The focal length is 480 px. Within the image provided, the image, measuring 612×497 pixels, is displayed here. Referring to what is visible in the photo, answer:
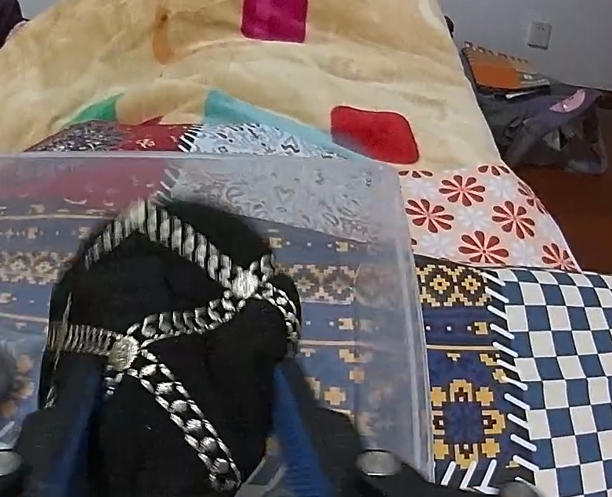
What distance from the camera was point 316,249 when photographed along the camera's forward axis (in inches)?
10.46

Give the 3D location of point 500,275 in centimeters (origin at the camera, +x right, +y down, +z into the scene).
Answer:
(11.0, 1.4, 25.7)

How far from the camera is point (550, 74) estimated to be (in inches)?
60.58

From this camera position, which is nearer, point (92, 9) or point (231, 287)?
point (231, 287)

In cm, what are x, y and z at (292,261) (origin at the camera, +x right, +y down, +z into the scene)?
(-0.7, 0.7, 25.9)

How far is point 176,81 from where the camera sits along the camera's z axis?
467mm

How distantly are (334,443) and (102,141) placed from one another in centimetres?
33.7

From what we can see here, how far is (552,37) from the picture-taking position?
1440 millimetres

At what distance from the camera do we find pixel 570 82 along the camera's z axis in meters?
1.557

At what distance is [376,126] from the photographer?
0.487 metres

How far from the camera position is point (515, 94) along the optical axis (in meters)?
1.194

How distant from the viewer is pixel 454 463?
187 mm

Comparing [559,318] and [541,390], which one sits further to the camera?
[559,318]

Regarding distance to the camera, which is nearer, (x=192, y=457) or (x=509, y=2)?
(x=192, y=457)

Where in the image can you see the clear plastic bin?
(385,237)

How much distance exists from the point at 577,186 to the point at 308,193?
4.391ft

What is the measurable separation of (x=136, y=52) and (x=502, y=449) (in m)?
0.590

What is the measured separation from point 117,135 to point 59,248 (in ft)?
0.490

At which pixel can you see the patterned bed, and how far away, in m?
(589,362), 0.226 m
